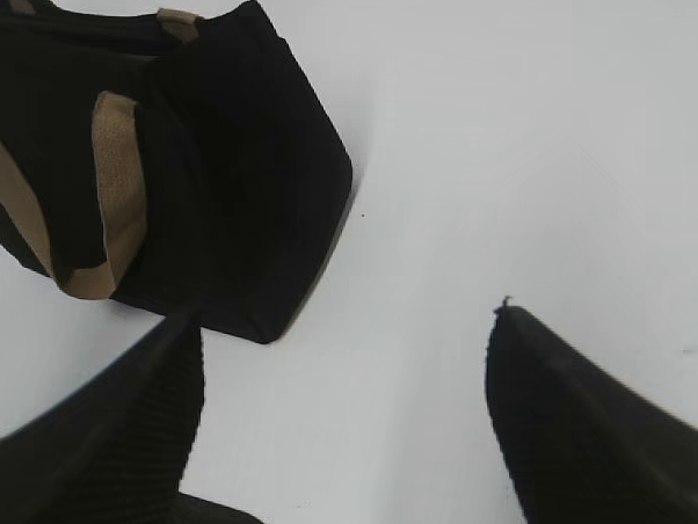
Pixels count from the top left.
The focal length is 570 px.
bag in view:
YES.
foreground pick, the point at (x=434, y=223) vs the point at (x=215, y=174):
The point at (x=215, y=174).
